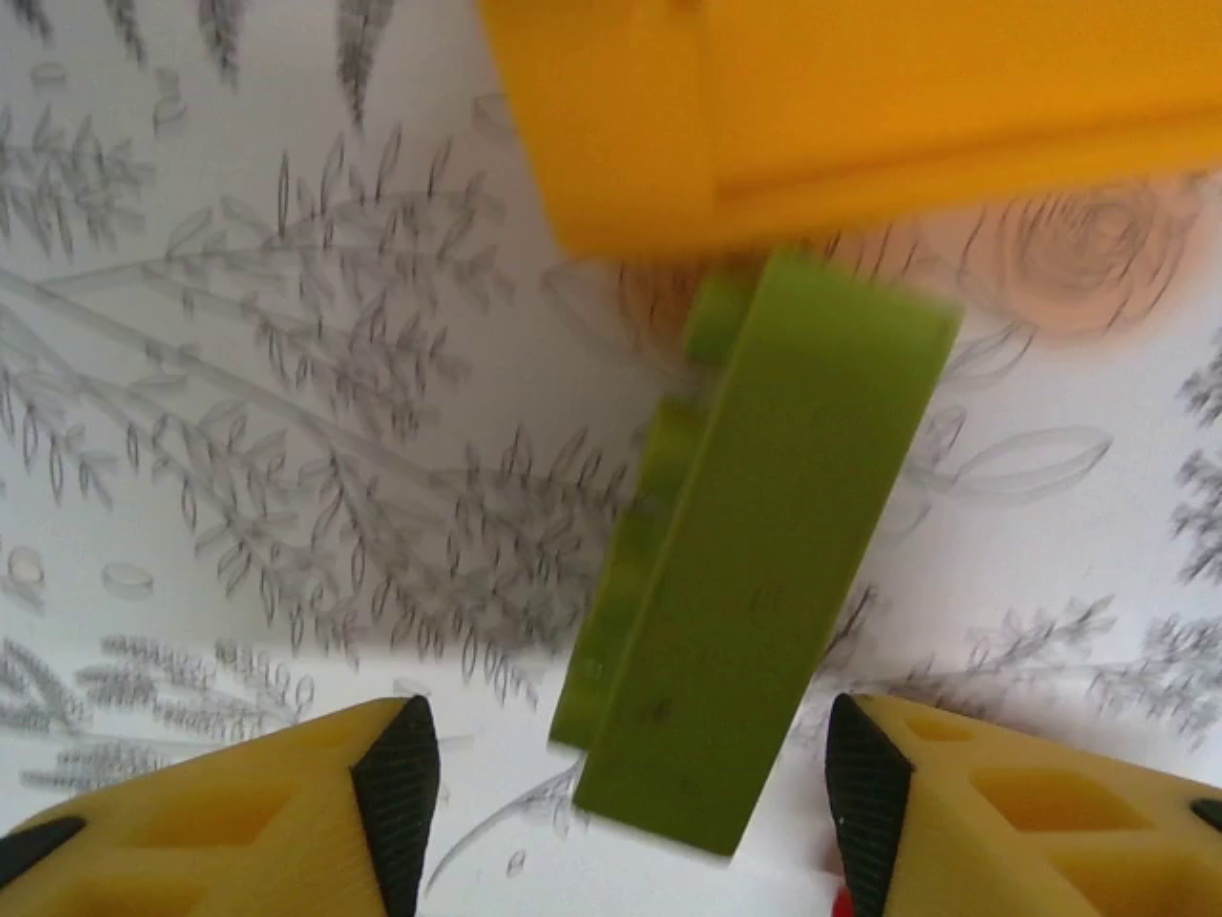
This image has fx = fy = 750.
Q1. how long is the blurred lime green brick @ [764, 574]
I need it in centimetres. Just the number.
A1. 6.3

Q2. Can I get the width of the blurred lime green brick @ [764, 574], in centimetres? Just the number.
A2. 2.5

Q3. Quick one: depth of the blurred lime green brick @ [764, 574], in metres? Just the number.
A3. 0.075

